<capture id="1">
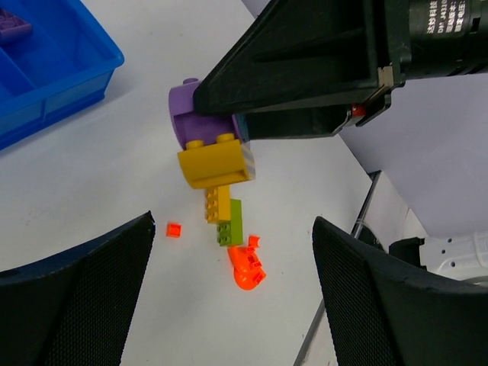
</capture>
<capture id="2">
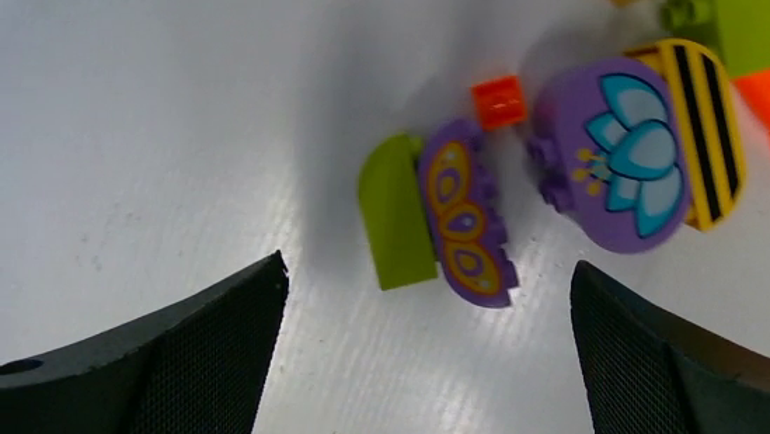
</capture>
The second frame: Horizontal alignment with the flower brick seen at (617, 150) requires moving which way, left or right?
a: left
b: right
b

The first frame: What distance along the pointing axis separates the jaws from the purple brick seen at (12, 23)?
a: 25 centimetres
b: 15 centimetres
a

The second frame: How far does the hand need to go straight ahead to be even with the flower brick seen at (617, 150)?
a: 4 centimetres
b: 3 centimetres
a

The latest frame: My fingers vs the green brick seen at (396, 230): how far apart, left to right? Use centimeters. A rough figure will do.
Left by 1 centimetre.

